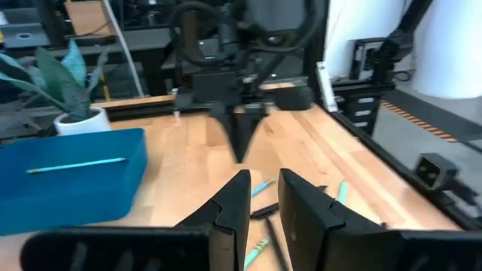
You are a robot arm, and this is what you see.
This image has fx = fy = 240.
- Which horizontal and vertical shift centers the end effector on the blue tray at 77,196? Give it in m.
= 0.238 to the left / 0.133 down
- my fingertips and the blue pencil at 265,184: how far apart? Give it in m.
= 0.316
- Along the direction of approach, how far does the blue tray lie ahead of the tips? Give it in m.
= 0.187
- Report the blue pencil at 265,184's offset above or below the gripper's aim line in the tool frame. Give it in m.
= 0.163 down
